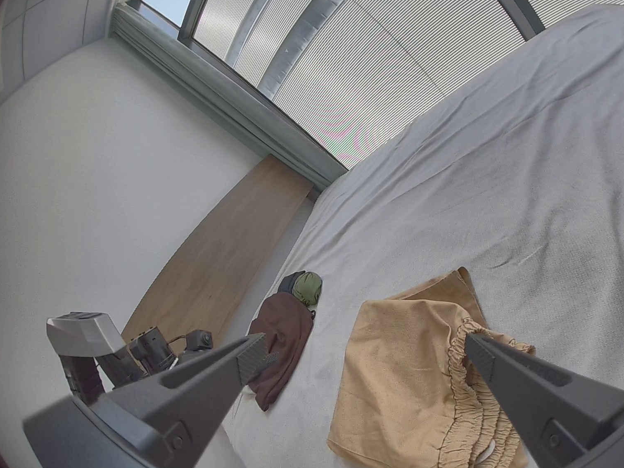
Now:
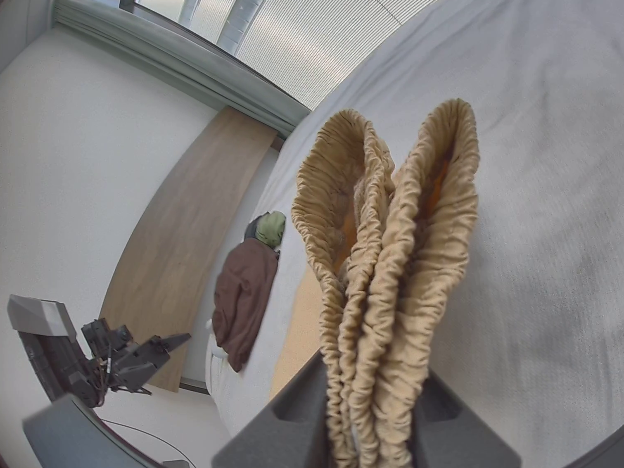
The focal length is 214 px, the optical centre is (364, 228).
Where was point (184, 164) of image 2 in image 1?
[226, 204]
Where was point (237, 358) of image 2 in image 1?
[266, 399]
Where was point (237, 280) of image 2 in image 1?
[273, 330]
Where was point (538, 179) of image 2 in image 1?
[523, 317]
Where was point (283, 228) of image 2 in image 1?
[320, 291]
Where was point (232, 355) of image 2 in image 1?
[262, 396]
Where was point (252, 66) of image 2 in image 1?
[296, 121]
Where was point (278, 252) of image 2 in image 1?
[313, 312]
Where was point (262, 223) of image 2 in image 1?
[299, 282]
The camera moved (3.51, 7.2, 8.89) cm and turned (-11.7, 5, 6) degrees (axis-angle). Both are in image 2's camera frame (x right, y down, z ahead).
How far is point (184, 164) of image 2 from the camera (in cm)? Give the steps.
Same point in image 1: (226, 204)
Lens distortion: too large to triangulate
Depth ≈ 85.8 cm
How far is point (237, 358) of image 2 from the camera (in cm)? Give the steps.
Same point in image 1: (266, 399)
Lens distortion: too large to triangulate
Depth ≈ 36.2 cm
